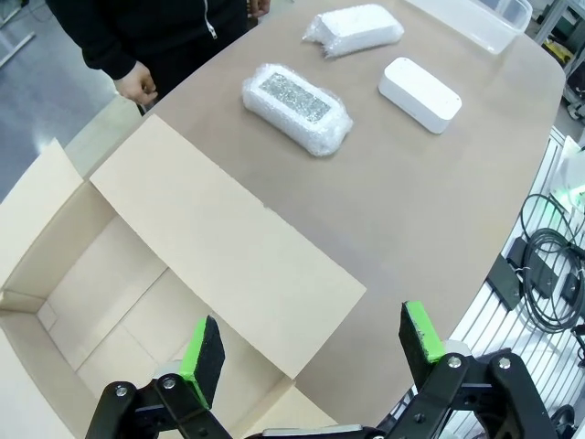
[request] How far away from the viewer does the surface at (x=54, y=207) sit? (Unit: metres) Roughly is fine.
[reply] approx. 0.36 metres
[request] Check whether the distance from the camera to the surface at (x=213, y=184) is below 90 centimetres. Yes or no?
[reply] yes
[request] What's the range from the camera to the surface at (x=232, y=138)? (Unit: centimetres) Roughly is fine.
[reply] approx. 50 centimetres
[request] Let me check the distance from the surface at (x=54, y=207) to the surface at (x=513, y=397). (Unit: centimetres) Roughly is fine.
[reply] approx. 48 centimetres
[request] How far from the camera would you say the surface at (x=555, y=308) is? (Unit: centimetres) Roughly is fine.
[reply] approx. 56 centimetres
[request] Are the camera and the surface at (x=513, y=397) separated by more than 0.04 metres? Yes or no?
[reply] yes
